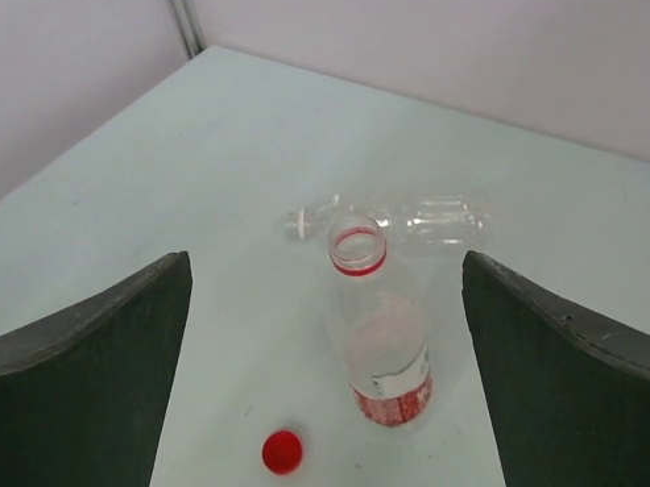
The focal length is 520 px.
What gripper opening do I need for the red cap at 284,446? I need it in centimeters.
about 3.2 cm
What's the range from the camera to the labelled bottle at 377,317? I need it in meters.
about 0.302 m
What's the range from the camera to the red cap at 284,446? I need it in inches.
about 16.3 in
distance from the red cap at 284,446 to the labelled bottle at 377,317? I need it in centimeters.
about 18.3 cm
